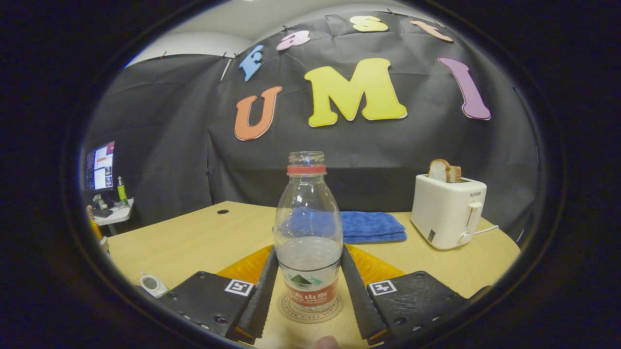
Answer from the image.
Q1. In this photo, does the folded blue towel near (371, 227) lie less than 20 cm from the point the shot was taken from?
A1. Nope.

